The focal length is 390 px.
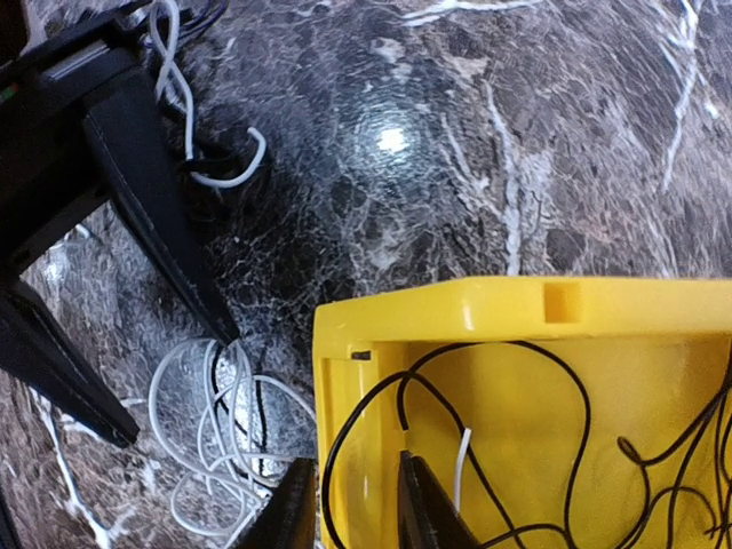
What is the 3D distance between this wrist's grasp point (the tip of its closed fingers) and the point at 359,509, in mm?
10

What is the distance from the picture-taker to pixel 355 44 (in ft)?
0.513

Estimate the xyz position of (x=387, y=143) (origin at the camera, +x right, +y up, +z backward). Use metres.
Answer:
(0.012, 0.052, -0.148)

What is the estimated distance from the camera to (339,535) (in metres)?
0.061

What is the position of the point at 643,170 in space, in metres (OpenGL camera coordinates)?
(0.118, 0.043, -0.127)

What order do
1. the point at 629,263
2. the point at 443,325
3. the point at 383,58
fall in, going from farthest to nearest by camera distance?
the point at 383,58 → the point at 629,263 → the point at 443,325

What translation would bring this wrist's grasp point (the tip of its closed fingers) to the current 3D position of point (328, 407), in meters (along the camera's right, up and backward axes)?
(-0.008, 0.015, -0.012)

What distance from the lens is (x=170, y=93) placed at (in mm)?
172

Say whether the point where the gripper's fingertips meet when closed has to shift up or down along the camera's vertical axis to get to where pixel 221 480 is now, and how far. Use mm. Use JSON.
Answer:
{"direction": "down", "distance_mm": 35}

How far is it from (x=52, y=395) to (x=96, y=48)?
0.098m

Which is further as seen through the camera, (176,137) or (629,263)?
(176,137)

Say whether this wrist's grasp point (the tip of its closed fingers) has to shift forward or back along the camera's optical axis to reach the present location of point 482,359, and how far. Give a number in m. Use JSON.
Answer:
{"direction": "forward", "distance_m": 0.037}

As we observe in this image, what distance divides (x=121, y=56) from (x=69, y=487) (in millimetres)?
221

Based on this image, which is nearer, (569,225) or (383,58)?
(569,225)

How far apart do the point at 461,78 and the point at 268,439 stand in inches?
6.56

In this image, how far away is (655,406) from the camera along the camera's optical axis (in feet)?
0.378

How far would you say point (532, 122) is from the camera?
13.8 centimetres

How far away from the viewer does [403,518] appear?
76 mm

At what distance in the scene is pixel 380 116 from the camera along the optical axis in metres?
0.150

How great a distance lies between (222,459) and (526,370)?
0.411 ft

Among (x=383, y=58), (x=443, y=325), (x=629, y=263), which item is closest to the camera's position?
(x=443, y=325)

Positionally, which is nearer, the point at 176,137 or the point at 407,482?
the point at 407,482

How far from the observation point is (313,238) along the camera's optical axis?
149 mm

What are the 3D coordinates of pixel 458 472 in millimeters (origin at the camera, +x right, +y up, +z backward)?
(37, -70, -125)

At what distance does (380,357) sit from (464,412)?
0.054 m

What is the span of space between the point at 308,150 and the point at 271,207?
1.09 inches

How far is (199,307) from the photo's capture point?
0.328ft
